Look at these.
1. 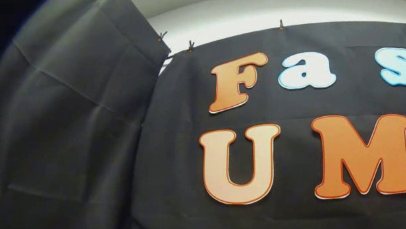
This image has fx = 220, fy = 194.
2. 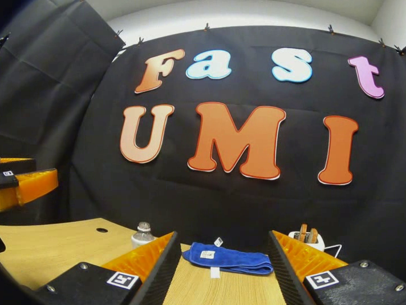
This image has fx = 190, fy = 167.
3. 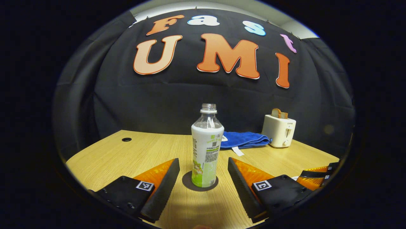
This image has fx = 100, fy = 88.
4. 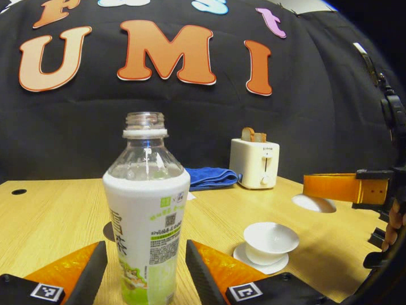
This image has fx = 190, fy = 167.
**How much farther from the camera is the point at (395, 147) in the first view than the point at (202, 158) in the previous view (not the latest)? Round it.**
13 inches

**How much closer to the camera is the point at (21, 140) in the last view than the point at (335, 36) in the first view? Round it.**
21 inches

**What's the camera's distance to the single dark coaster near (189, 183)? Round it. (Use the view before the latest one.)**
8 inches

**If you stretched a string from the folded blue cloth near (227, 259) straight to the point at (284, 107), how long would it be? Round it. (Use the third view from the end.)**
28 inches

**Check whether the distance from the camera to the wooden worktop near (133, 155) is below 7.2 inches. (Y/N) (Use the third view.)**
N

